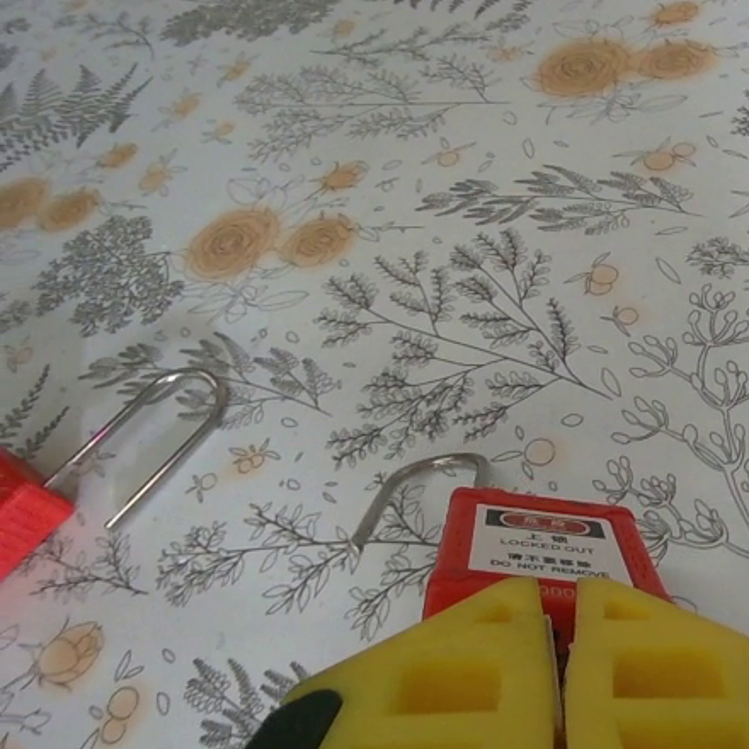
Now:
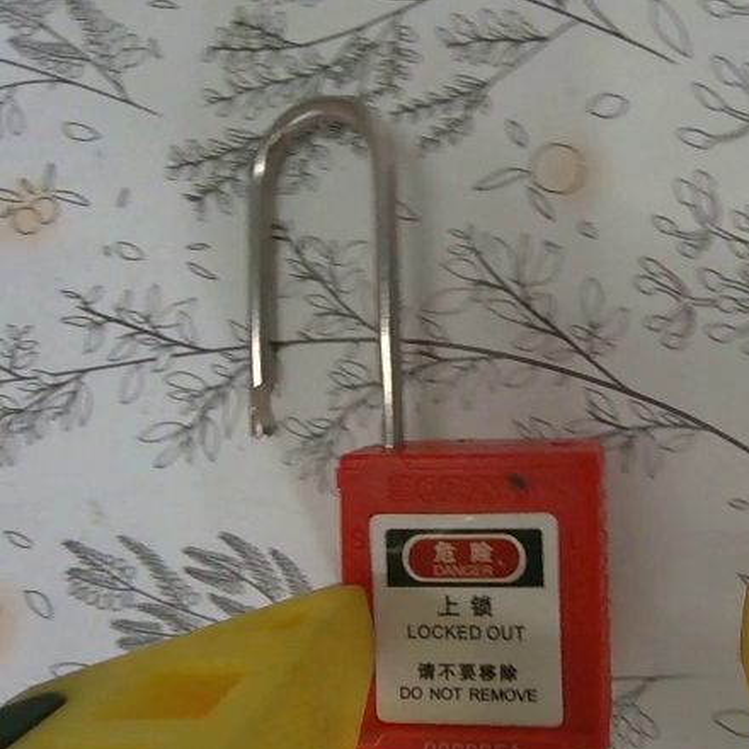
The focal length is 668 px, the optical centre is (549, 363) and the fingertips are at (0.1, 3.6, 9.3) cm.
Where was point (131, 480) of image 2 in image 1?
[248, 621]
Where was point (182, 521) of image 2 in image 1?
[270, 651]
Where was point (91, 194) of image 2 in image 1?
[283, 454]
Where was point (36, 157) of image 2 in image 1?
[263, 434]
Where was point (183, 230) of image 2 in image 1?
[325, 475]
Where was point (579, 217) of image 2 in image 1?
[549, 478]
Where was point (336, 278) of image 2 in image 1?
[403, 506]
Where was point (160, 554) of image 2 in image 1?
[249, 673]
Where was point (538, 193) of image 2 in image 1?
[527, 464]
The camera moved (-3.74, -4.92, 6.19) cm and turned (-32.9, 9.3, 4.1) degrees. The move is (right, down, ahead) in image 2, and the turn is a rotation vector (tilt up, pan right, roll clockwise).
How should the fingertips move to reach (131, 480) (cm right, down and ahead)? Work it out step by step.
Match in image 1: (248, 621)
Lens distortion: small
Corrected for the turn = (248, 621) rotated by (32.9, -9.3, -4.1) degrees = (134, 253)
Disparity in y = 253 - 480 = -227 px
Pixels from centre = 253 - 363 = -110 px
Depth = (focal length * move down - pixels from centre * move ahead) / disparity = (668 * (-4.92) - (-110) * 6.19) / (-227) = (-3286.56 - (-680.9)) / (-227) = -2605.66 / (-227) = 11.5 cm
Right of the camera = (x - centre x) * depth / focal length = (131 - 549) * 11.5 / 668 = -7.2 cm
Down from the camera = (y - centre y) * depth / focal length = (480 - 363) * 11.5 / 668 = 2.0 cm
From the fingertips = (right, down, depth) - fingertips = (-7.2, 2.0, 11.5) - (0.1, 3.6, 9.3) = (-7.3, -1.6, 2.2) cm
Between the fingers? no
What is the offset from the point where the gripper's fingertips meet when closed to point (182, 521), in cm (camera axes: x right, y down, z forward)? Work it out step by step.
Match in image 1: (270, 651)
Lens distortion: small
Corrected for the turn = (270, 651) rotated by (32.9, -9.3, -4.1) degrees = (168, 279)
Disparity in y = 279 - 521 = -242 px
Pixels from centre = 279 - 363 = -84 px
Depth = (focal length * move down - pixels from centre * move ahead) / disparity = (668 * (-4.92) - (-84) * 6.19) / (-242) = (-3286.56 - (-519.96)) / (-242) = -2766.6 / (-242) = 11.4 cm
Right of the camera = (x - centre x) * depth / focal length = (182 - 549) * 11.4 / 668 = -6.3 cm
Down from the camera = (y - centre y) * depth / focal length = (521 - 363) * 11.4 / 668 = 2.7 cm
From the fingertips = (right, down, depth) - fingertips = (-6.3, 2.7, 11.4) - (0.1, 3.6, 9.3) = (-6.4, -0.9, 2.1) cm
Between the fingers? no
